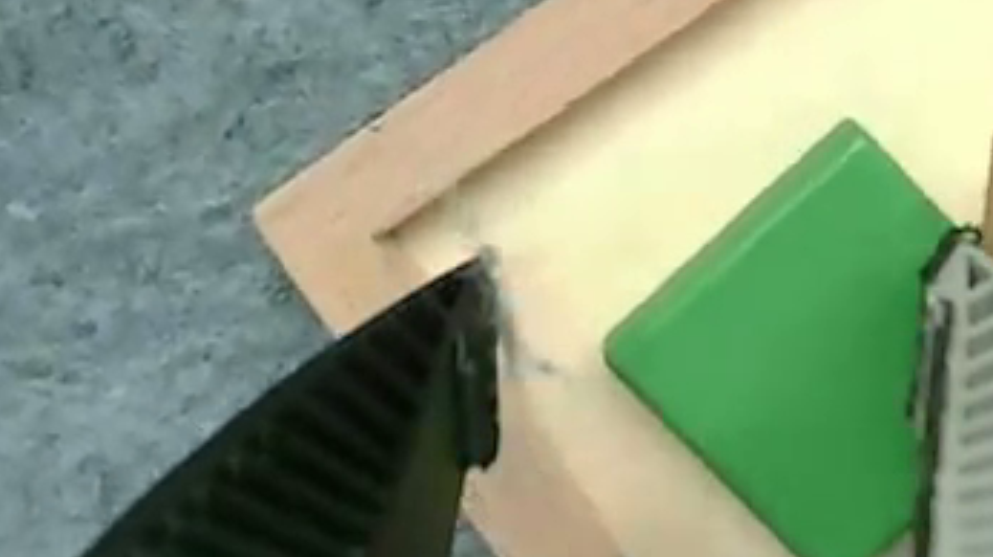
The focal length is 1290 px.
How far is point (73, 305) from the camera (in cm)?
14.6
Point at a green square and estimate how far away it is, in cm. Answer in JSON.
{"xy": [773, 351], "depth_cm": 13.2}
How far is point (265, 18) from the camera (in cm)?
14.0
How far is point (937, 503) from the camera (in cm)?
9.0
